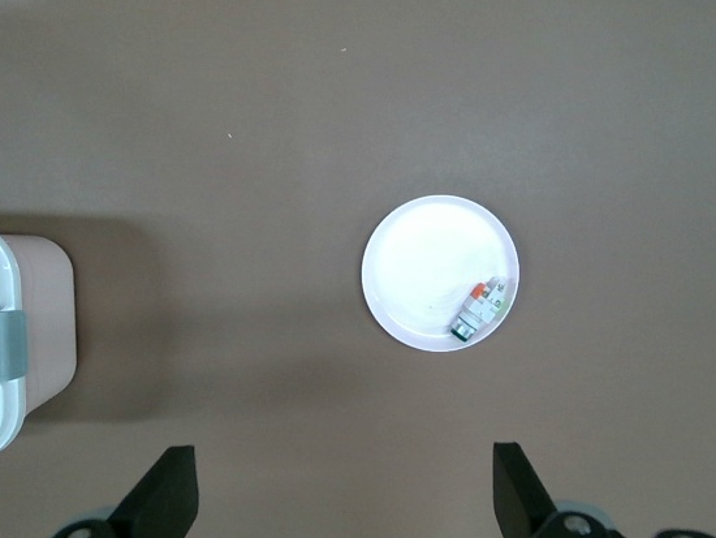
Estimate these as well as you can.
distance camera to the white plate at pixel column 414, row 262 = 0.601 m
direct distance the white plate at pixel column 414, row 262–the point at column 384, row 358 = 0.124 m
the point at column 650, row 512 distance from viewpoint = 0.615 m
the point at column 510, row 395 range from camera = 0.612 m
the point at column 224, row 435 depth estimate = 0.634 m
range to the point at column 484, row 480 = 0.622 m
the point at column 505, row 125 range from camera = 0.587 m
